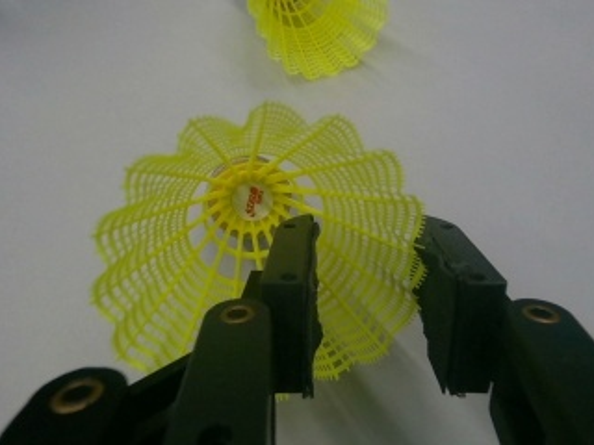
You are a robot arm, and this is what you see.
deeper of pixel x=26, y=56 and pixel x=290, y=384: Pixel x=26, y=56.
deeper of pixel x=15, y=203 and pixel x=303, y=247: Pixel x=15, y=203.
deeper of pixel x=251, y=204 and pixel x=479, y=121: Pixel x=479, y=121.
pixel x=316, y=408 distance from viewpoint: 109 millimetres.
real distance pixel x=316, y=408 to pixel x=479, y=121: 135 millimetres.
